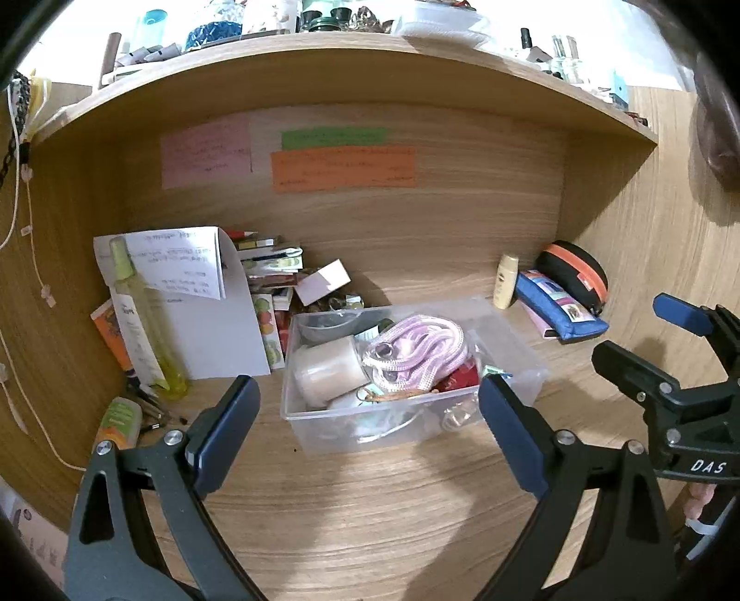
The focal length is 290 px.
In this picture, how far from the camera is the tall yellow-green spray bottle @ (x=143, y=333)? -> 24.9 centimetres.
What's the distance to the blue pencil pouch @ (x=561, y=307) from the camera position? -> 37.2 centimetres.
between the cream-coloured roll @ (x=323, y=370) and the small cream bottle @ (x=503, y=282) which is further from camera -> The small cream bottle.
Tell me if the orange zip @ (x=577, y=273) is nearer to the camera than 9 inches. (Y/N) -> N.
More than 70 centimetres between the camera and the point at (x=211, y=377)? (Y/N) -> N.
